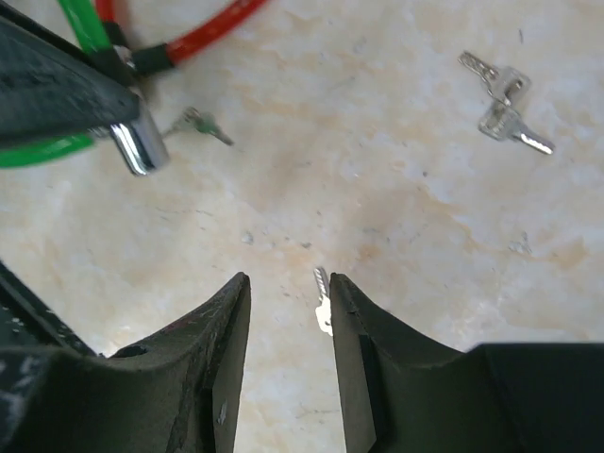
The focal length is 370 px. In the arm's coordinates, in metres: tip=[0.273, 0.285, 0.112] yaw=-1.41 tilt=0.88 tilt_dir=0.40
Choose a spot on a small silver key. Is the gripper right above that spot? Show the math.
Small silver key: pixel (506, 84)
Going straight down, the gripper lands at: (335, 256)
Gap right in the picture ≈ 0.098 m
Gap up in the picture ≈ 0.102 m
Picture right, in the arm's axes = (cos(yaw), sin(yaw)) = (cos(-1.41), sin(-1.41)) = (0.160, -0.987)
Picture up, in the arm's axes = (-sin(yaw), cos(yaw)) = (0.987, 0.160)
Move = gap right × picture right + gap up × picture up = 0.098 × (0.160, -0.987) + 0.102 × (0.987, 0.160) = (0.116, -0.080) m
Target = tip + move = (0.273, 0.285) + (0.116, -0.080) = (0.389, 0.205) m
Distance to move = √(0.116² + (-0.080)²) = 0.141 m
Lined up (within 0.02 m)? 0.141 ≥ 0.02, so no
